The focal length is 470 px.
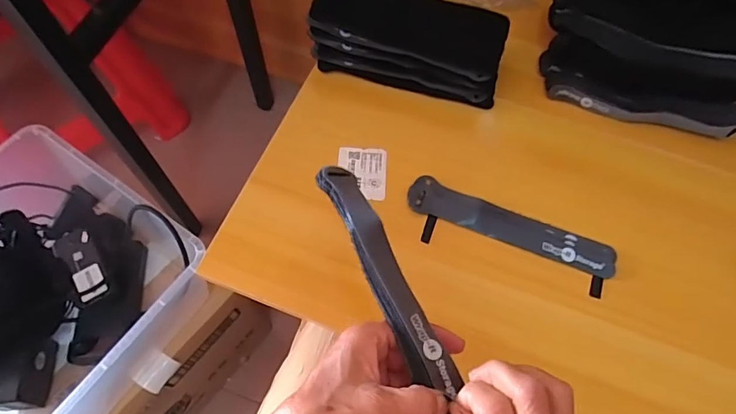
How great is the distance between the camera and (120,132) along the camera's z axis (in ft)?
2.085

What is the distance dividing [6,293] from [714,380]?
0.721 meters

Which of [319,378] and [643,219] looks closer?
[319,378]

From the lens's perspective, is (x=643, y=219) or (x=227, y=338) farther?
(x=227, y=338)

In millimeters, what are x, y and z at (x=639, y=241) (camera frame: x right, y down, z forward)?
(261, 34, 450)

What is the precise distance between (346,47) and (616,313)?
14.67 inches

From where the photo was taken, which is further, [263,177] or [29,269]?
[29,269]

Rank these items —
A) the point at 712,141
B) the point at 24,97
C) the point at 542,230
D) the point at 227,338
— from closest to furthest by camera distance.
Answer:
the point at 542,230
the point at 712,141
the point at 227,338
the point at 24,97

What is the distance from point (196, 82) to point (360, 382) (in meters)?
0.990

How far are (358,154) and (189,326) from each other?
1.085ft

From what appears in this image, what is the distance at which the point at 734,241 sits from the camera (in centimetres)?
46.6

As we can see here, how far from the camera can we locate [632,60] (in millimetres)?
483

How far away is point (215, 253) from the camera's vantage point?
0.427 meters

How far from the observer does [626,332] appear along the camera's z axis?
41.8 cm

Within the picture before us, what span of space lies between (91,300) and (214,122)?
26.43 inches

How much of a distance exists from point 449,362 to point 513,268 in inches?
6.35

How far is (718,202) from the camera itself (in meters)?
0.484

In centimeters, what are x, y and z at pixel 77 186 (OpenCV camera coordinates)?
(-40.4, -2.8, 65.0)

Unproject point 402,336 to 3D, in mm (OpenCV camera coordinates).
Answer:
(22, 83, 299)

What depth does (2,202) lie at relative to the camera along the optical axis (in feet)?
1.919

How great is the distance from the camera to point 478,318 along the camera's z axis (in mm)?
414

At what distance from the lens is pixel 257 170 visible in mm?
468

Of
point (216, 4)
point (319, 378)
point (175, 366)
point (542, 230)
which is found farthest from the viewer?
point (216, 4)
